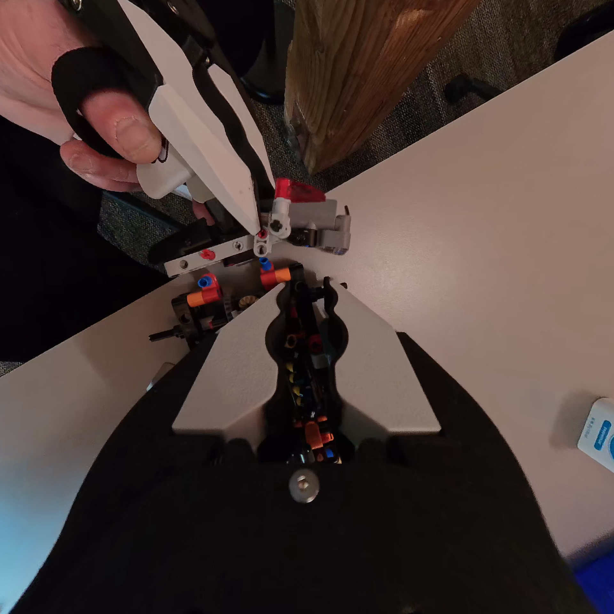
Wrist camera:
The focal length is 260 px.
Operator: I need to know if point (355, 329) is closer than 5 centimeters to the camera. True or false?
Robot: False.
Operator: I need to know if point (609, 509) is closer than 15 centimeters to the camera. True or false?
Robot: False.
Operator: I need to know if point (326, 241) is closer than 5 centimeters to the camera. True or false?
Robot: False.
Operator: I need to know if point (70, 50) is closer than 20 centimeters to the camera. True or false?
Robot: True.
Operator: I need to know if point (432, 181) is closer than 36 centimeters to the camera. True or false?
Robot: True.
